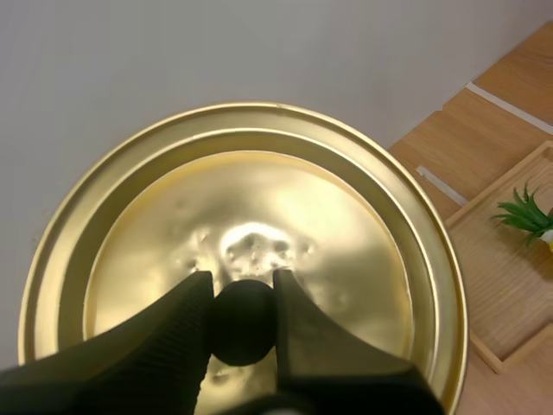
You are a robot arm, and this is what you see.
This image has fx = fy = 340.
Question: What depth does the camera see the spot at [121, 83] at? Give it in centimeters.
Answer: 23.8 centimeters

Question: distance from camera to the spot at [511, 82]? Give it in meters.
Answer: 0.524 meters

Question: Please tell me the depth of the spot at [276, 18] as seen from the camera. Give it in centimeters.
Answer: 27.6 centimeters

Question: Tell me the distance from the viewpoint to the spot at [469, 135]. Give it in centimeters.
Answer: 50.6 centimeters

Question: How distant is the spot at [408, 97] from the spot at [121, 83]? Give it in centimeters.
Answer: 38.1 centimeters

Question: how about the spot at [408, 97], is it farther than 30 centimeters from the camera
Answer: yes

